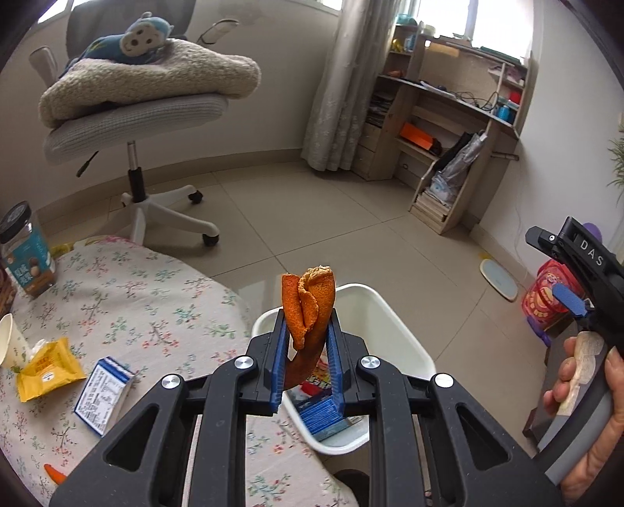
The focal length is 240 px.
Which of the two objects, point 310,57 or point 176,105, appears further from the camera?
point 310,57

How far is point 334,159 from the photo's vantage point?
4.312 ft

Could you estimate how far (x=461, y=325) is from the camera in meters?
0.72

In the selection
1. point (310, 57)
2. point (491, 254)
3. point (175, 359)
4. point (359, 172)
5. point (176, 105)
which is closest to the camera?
point (175, 359)

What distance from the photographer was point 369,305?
0.41 meters

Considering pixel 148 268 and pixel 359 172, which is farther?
pixel 359 172

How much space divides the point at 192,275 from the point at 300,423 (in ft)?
0.97

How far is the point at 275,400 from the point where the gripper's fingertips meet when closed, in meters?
0.07

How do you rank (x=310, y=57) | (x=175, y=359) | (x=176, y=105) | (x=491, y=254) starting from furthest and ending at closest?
(x=491, y=254)
(x=310, y=57)
(x=176, y=105)
(x=175, y=359)

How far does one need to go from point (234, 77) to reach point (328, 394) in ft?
2.32

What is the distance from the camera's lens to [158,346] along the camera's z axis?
25.9 cm

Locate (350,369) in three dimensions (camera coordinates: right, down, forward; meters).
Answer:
(0.015, 0.038, 0.076)

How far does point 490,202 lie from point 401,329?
4.016ft

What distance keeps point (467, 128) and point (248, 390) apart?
156.9cm

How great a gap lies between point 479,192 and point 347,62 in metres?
1.05

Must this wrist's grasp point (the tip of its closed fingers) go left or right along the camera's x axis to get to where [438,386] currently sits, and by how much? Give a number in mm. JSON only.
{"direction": "right", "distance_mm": 43}

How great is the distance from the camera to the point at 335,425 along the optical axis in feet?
1.22

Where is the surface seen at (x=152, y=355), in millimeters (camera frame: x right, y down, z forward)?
(-202, 126, 247)

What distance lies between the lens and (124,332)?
257mm

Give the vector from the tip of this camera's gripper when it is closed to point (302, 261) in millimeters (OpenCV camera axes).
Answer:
(-15, -23, 688)

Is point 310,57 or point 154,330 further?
point 310,57

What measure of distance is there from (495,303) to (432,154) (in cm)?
91.9

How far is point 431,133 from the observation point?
1.25m

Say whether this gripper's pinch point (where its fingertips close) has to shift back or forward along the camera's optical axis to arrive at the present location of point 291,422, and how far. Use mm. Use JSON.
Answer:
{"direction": "forward", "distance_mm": 99}

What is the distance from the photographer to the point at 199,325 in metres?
0.30

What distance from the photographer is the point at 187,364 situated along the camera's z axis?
25.3 centimetres

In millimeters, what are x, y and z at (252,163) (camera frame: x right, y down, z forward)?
(-322, -565, 1327)
